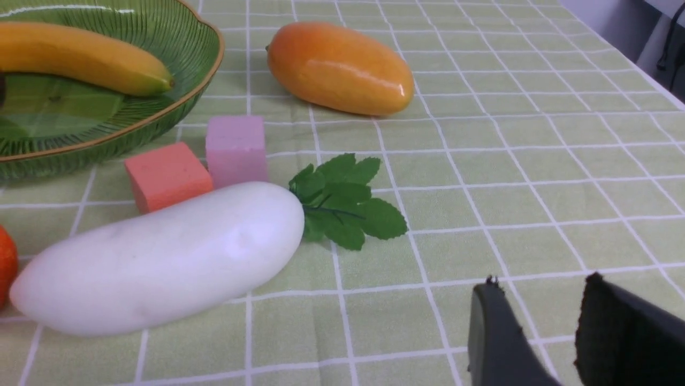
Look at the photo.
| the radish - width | 0.05m |
